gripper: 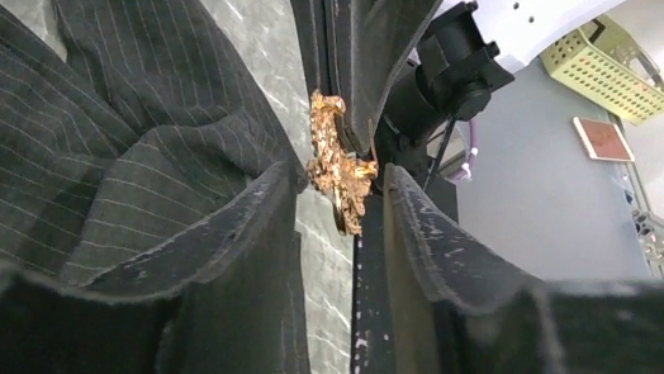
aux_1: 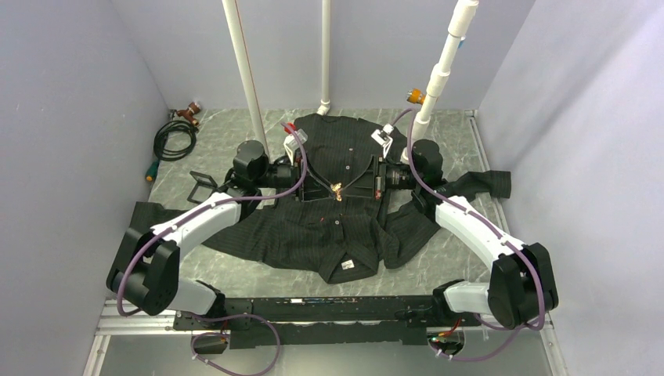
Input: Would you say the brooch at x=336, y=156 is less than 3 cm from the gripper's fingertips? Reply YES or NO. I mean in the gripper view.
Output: YES
